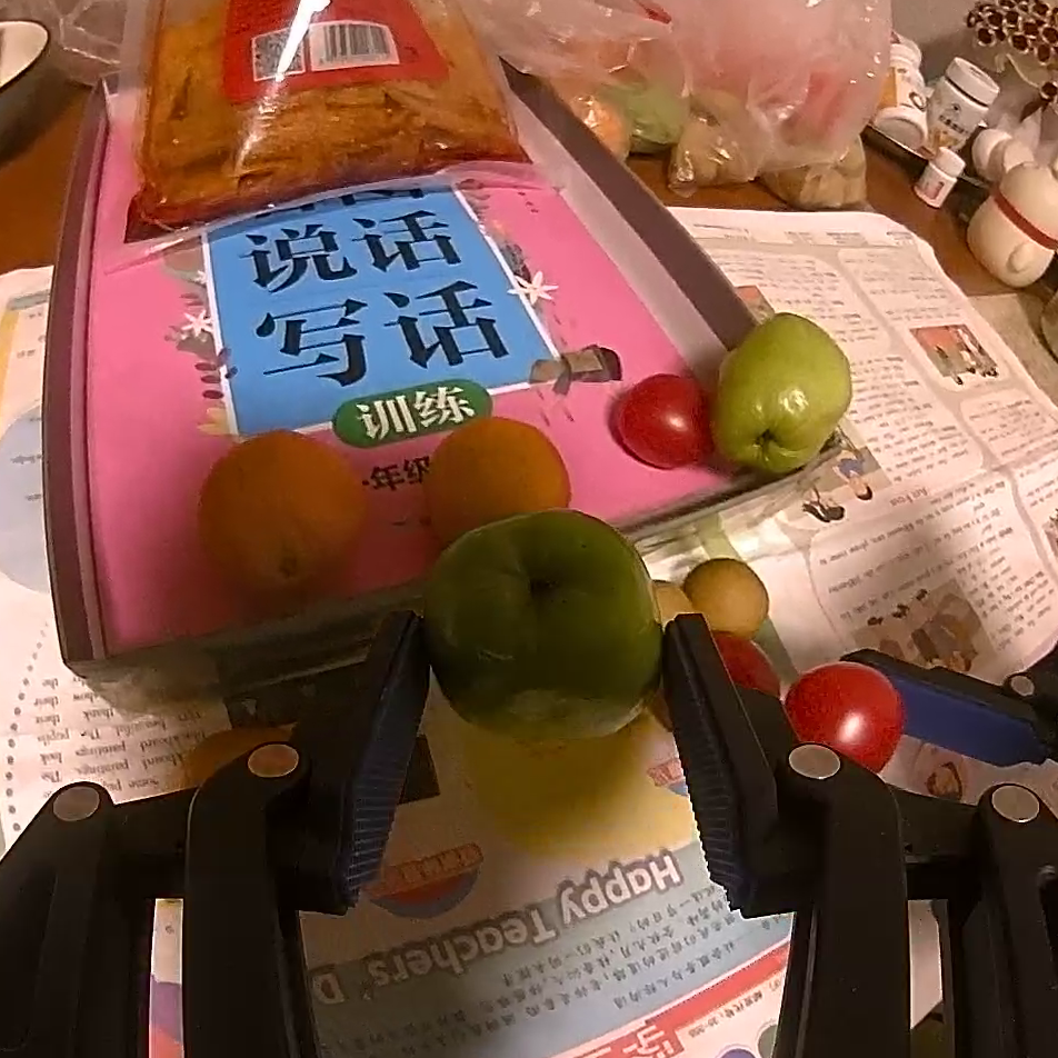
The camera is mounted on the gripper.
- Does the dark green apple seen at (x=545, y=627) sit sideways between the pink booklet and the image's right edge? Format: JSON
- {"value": "yes"}
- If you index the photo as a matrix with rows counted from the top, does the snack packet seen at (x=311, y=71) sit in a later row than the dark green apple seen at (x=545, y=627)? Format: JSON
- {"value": "no"}
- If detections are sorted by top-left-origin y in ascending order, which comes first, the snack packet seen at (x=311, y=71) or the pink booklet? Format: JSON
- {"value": "the snack packet"}
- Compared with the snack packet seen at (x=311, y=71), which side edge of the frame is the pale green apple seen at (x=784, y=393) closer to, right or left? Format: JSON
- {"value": "right"}
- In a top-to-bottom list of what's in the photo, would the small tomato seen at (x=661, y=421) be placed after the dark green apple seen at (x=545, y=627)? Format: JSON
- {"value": "no"}
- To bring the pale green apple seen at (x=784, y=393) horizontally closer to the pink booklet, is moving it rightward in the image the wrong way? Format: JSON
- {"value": "yes"}
